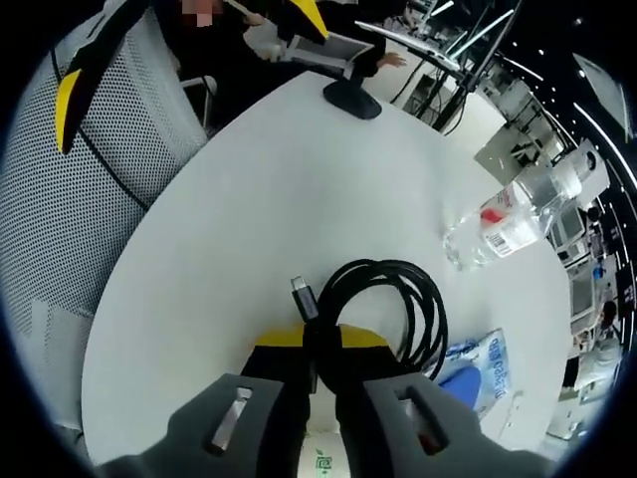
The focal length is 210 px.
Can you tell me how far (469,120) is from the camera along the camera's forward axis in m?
1.19

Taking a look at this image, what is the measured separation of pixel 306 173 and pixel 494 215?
0.611 ft

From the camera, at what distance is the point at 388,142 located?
26.7cm

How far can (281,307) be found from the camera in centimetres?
14.9

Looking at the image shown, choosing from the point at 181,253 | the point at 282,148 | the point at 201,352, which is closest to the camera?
the point at 201,352

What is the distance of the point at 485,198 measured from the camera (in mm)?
289

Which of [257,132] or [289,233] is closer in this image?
[289,233]

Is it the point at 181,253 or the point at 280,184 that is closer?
the point at 181,253

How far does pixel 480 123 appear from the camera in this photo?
115.4 centimetres

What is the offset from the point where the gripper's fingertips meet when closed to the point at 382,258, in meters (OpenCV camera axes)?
(0.045, -0.035, 0.059)

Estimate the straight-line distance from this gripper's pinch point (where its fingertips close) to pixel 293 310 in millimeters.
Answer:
39

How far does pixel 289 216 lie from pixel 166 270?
4.54 inches

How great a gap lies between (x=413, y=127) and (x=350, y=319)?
32.9 centimetres

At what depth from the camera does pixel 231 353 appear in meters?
0.12

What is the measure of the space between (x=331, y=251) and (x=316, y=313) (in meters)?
0.07

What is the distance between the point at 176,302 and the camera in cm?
12.7

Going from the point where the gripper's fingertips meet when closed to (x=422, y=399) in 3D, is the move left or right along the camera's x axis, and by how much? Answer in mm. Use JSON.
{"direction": "right", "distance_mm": 20}

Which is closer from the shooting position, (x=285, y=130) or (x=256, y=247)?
(x=256, y=247)

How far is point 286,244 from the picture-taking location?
0.558 ft

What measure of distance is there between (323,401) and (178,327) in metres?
0.12

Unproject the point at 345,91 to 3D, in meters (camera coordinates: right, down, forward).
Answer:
(0.038, -0.224, 0.270)

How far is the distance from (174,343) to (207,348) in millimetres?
28

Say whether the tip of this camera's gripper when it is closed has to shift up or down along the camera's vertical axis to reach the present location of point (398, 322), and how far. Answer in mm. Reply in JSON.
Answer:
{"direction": "down", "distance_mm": 20}

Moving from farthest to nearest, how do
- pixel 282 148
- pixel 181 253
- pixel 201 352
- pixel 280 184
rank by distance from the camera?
1. pixel 282 148
2. pixel 280 184
3. pixel 181 253
4. pixel 201 352

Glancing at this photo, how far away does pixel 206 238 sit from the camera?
154 millimetres

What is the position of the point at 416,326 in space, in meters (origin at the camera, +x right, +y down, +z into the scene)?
(0.086, 0.082, 0.165)

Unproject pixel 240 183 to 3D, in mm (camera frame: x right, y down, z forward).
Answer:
(-75, -49, 183)
